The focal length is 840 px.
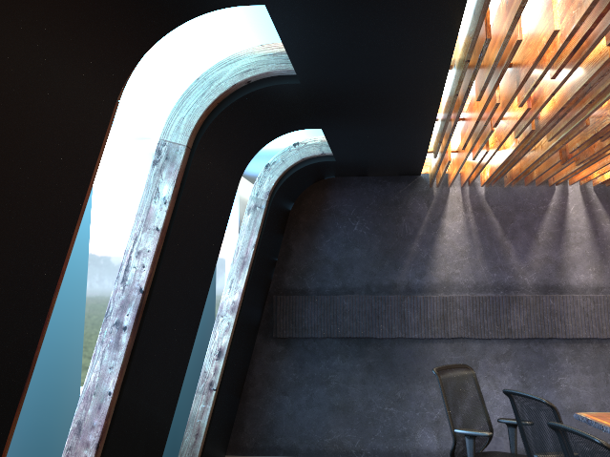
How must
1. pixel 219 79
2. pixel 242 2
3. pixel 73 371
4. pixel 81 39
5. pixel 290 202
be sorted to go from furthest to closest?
pixel 290 202 → pixel 73 371 → pixel 219 79 → pixel 242 2 → pixel 81 39

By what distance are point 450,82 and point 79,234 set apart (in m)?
3.13

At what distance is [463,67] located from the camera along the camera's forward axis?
4.18m

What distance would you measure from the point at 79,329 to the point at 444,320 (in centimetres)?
440

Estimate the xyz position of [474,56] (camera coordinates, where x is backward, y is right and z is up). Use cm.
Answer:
(-419, 87, 86)

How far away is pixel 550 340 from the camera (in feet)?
31.1

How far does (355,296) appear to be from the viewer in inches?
382

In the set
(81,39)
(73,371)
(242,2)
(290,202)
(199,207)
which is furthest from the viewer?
(290,202)

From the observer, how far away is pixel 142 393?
5.44 metres

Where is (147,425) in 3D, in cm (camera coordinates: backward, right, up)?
(-578, -102, -124)

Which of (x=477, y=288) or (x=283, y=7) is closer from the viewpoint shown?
(x=283, y=7)

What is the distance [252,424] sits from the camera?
9.76m

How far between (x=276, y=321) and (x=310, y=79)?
523cm

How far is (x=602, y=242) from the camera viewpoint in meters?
9.49

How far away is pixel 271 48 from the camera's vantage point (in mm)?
4933

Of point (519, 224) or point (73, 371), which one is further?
point (519, 224)

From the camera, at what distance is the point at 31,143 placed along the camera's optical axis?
9.59 feet

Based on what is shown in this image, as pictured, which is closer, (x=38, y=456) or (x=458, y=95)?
(x=458, y=95)

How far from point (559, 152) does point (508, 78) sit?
8.84ft

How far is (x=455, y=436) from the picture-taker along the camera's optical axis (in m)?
6.79

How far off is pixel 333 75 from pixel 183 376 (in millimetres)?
2759

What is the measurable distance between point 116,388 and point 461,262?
5.49 m

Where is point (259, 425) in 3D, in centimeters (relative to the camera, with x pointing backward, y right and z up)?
(-975, -50, -210)
